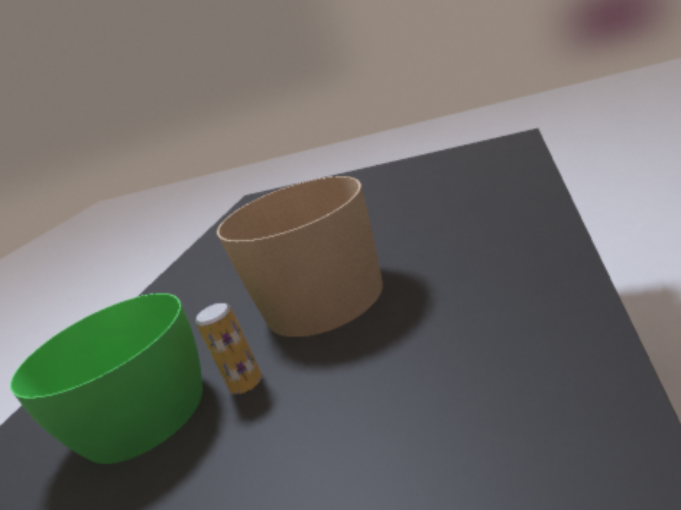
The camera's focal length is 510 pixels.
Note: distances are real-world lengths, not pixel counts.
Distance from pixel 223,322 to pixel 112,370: 147 mm
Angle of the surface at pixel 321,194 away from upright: 3 deg
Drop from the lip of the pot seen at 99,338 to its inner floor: 143 mm
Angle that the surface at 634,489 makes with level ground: 0 deg
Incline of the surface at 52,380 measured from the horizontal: 83 deg
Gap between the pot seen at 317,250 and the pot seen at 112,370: 104 mm
